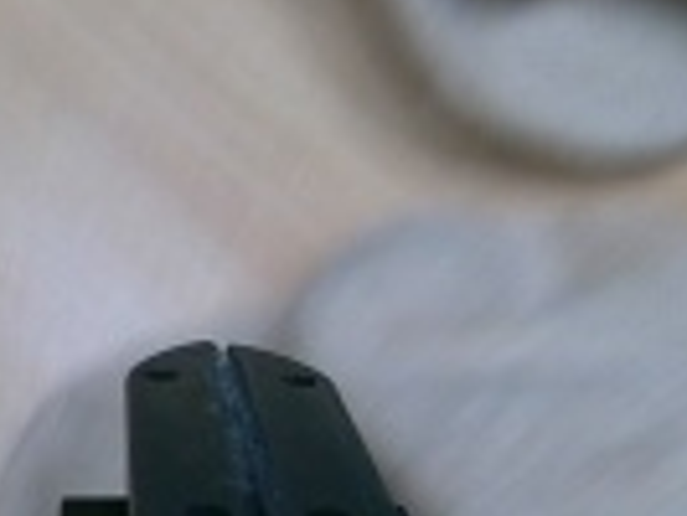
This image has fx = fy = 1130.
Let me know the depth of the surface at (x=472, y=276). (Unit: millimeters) 160 millimeters
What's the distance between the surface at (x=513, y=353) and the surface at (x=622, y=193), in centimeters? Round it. 4 centimeters
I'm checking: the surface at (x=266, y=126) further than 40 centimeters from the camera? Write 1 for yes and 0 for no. 0
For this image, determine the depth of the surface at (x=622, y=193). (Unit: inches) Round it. 7 inches
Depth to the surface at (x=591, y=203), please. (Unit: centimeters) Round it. 17 centimeters
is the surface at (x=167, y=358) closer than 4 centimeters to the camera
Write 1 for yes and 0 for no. 0
